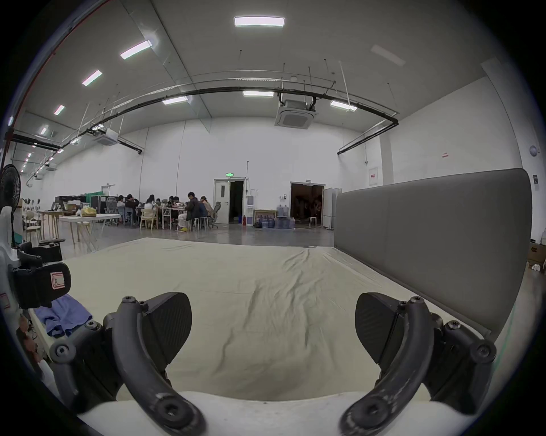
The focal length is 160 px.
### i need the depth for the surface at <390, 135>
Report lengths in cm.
about 611.0 cm

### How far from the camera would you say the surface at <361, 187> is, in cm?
about 762.3 cm

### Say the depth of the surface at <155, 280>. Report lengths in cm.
about 58.7 cm

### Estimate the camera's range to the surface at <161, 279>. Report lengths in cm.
about 60.6 cm

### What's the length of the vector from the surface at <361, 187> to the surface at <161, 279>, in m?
about 8.957 m

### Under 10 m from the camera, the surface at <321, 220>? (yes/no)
yes

